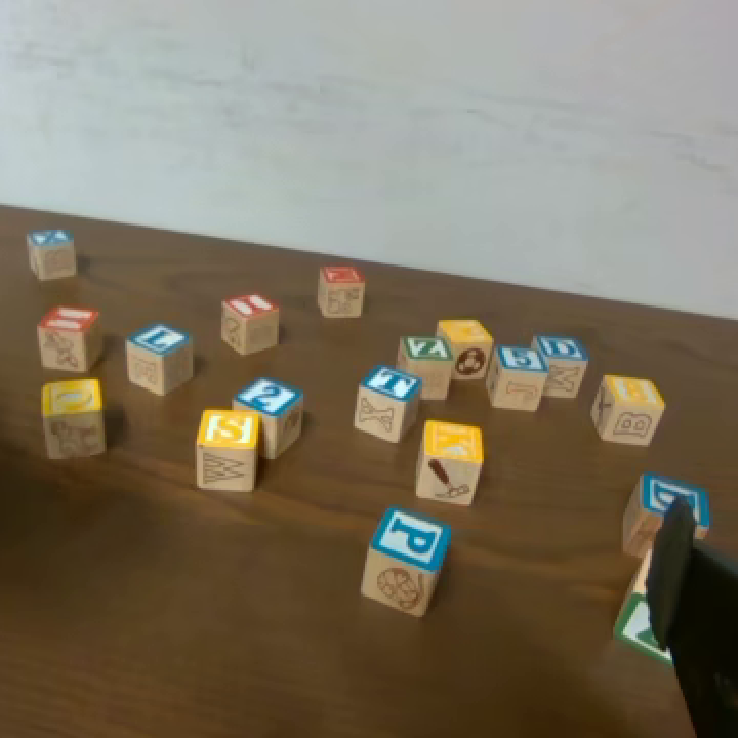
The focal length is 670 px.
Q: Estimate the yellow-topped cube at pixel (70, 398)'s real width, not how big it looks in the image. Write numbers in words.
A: three centimetres
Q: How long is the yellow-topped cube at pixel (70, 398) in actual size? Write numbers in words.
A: four centimetres
